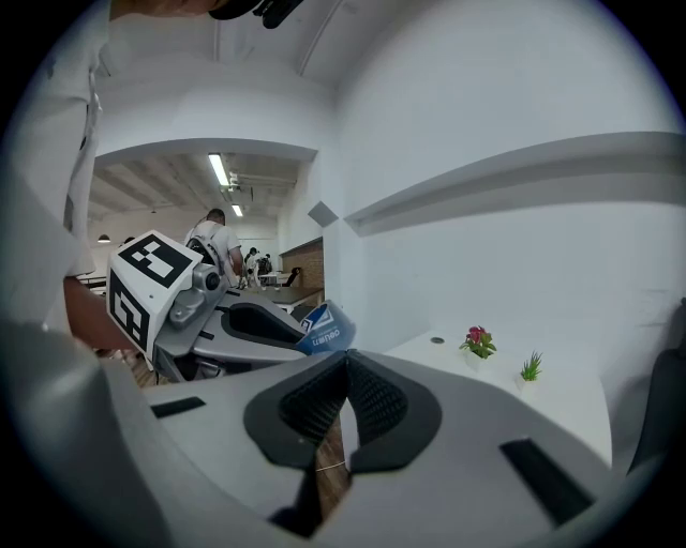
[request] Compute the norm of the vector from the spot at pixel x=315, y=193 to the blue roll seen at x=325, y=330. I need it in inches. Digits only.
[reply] 53.6
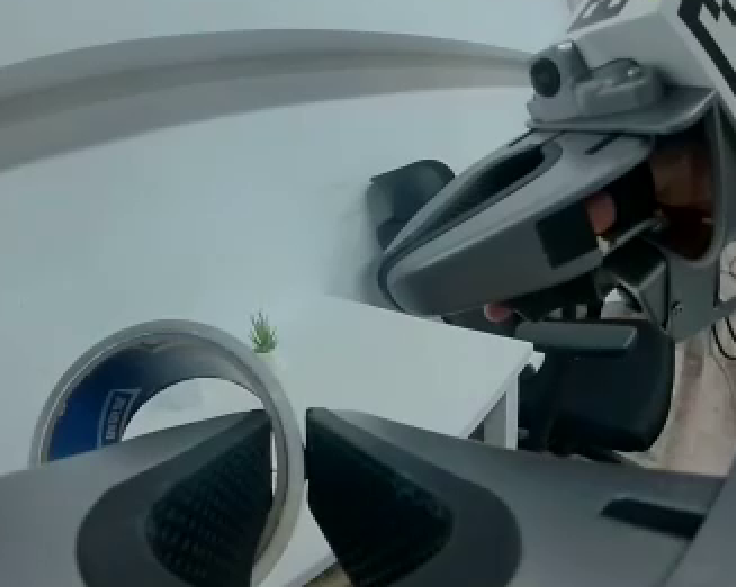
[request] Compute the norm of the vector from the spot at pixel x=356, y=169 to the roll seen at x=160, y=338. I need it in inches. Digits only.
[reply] 40.5
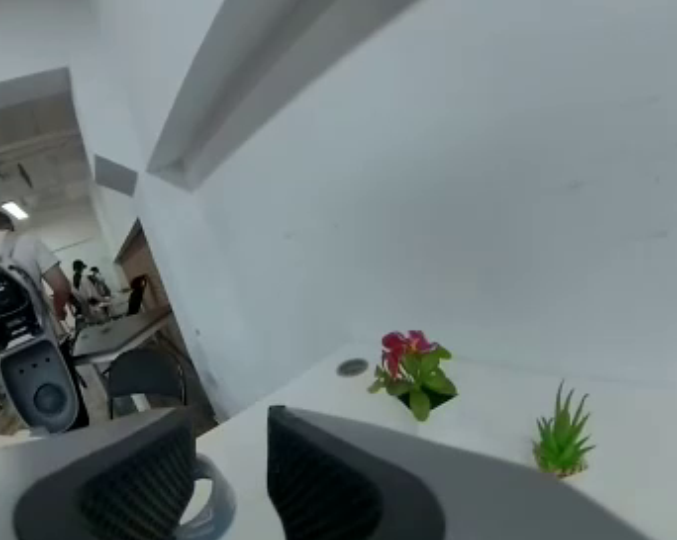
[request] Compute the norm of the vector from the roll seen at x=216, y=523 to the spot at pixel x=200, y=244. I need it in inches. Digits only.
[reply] 43.1
